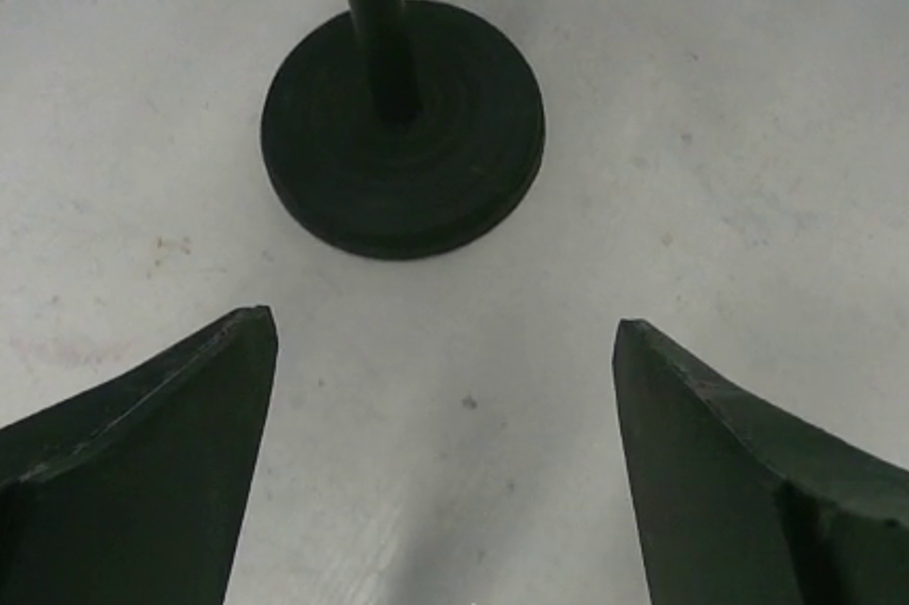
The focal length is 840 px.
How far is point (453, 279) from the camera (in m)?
0.307
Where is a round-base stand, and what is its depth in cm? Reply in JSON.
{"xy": [393, 192], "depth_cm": 31.0}
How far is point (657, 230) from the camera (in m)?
0.310
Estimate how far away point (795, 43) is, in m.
0.338
